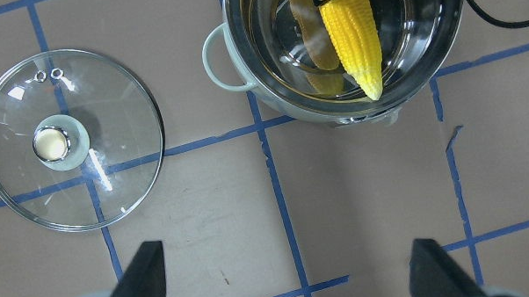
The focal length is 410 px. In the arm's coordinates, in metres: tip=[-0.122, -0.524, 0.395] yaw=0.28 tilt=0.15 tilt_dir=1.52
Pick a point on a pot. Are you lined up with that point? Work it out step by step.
Pot: at (417, 10)
Going straight down, the gripper lands at: (259, 159)
Error right in the image ≈ 0.175 m
Error up in the image ≈ 0.171 m
Image right, in the arm's axes = (cos(yaw), sin(yaw)) = (cos(0.28), sin(0.28)) = (0.961, 0.276)
Image up, in the arm's axes = (-sin(yaw), cos(yaw)) = (-0.276, 0.961)
Move = error right × image right + error up × image up = 0.175 × (0.961, 0.276) + 0.171 × (-0.276, 0.961) = (0.121, 0.213) m
New position = tip + move = (-0.122, -0.524) + (0.121, 0.213) = (-0.001, -0.311) m
Distance to move = √(0.121² + 0.213²) = 0.245 m
Lined up (within 0.02 m)? 0.245 ≥ 0.02, so no
